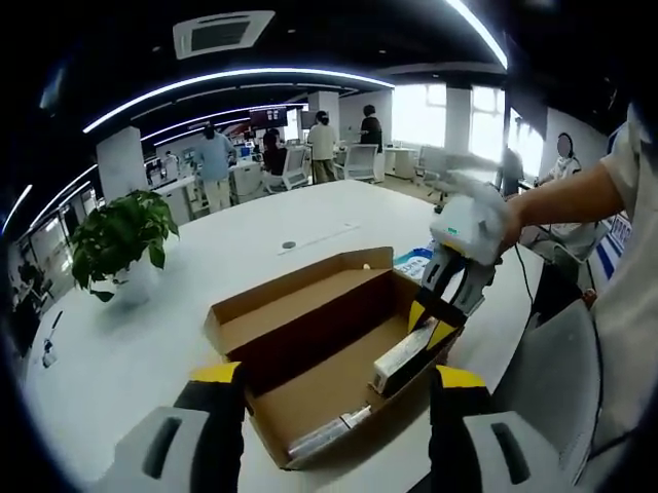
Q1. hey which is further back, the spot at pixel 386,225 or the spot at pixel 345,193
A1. the spot at pixel 345,193

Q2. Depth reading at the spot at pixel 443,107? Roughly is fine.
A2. about 11 ft

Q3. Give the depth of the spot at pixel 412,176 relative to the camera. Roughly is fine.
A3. about 14 ft

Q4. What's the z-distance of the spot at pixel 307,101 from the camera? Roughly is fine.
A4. about 17 ft

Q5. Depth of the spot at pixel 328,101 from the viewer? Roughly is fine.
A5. about 15 ft

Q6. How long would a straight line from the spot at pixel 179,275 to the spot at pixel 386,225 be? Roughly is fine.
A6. about 2 ft

